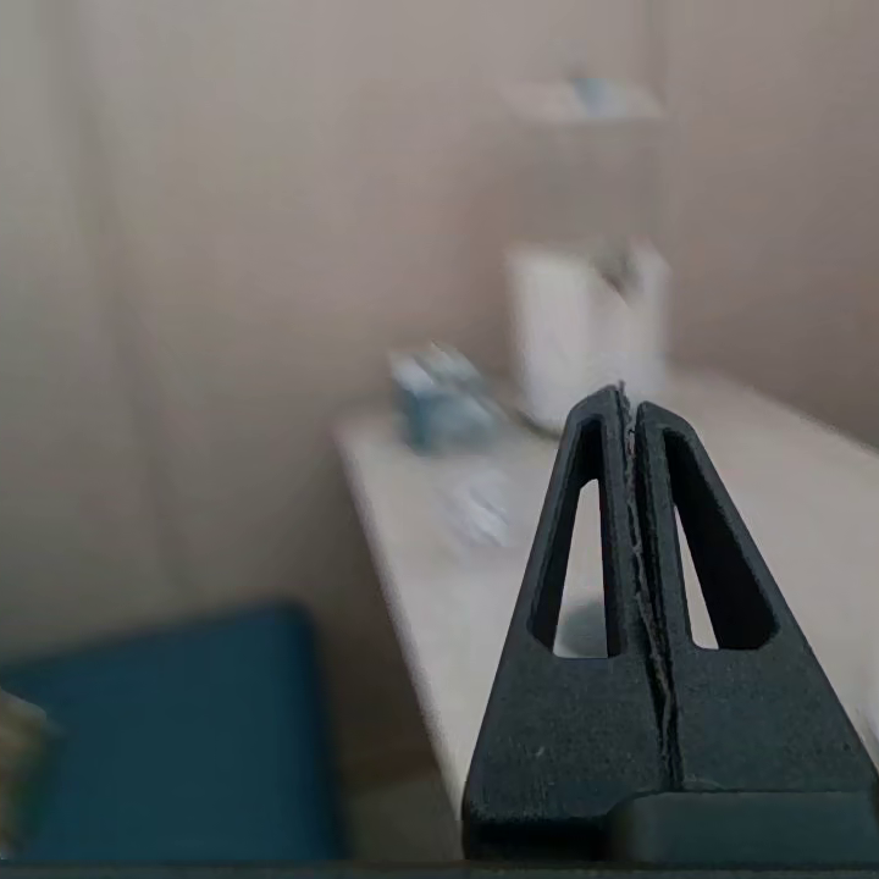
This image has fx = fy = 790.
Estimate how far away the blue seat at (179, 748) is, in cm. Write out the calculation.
Physical span ≈ 34.1 cm
Opposite edges: (44, 766), (325, 730)
Span in the image = √((325 − 44)² + (766 − 730)²) = 283 px
Distance from the camera = focal length × physical span ÷ span in the image = 790 × 34.1 ÷ 283 = 95.2 cm
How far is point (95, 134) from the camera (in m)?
1.011
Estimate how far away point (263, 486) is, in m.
1.277
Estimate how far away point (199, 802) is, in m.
0.917
